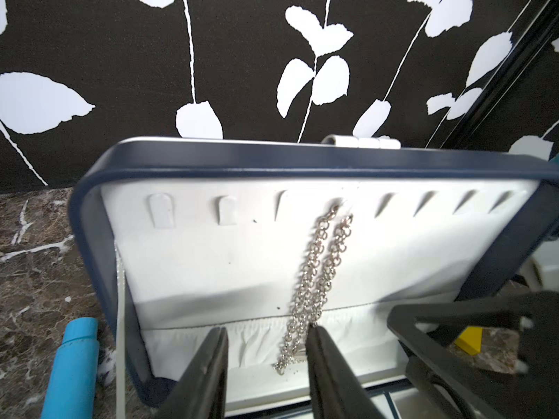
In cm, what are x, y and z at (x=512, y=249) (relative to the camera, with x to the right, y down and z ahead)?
(14.4, 2.3, 15.4)

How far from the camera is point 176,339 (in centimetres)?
13.2

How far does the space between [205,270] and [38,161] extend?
390 mm

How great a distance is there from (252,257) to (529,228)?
162 mm

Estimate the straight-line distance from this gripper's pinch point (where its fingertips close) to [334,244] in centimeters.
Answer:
5.5

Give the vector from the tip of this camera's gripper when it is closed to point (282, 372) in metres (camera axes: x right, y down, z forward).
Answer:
(0.007, 0.064, 0.079)

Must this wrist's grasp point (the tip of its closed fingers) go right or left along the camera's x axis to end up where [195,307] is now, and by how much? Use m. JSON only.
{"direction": "left", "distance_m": 0.041}

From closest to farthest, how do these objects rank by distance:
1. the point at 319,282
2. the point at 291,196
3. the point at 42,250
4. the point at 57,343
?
the point at 291,196, the point at 319,282, the point at 57,343, the point at 42,250

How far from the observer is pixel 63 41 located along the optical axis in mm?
248

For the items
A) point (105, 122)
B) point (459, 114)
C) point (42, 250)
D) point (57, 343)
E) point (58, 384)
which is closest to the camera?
point (58, 384)

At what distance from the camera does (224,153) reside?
0.300ft

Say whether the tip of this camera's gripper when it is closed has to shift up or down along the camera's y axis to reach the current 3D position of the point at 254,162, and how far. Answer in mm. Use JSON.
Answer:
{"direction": "up", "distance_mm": 65}

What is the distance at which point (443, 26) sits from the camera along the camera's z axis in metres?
0.405

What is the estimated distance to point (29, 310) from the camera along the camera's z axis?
0.226 m

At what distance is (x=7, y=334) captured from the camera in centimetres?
21.1

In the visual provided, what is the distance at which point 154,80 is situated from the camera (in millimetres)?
304

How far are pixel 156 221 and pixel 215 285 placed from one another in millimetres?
46

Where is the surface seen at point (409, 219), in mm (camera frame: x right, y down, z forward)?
(69, 5, 130)

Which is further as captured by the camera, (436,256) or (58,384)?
(58,384)

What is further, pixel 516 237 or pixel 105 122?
pixel 105 122

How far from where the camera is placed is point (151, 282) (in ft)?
0.361

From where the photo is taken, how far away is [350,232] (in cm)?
12.4

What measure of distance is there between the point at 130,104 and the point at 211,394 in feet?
1.187

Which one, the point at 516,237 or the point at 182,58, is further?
the point at 182,58

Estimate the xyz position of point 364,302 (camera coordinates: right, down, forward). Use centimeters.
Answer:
(5.8, 6.0, 16.8)

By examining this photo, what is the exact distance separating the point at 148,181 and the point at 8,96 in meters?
0.353

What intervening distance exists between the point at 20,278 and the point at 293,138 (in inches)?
16.58
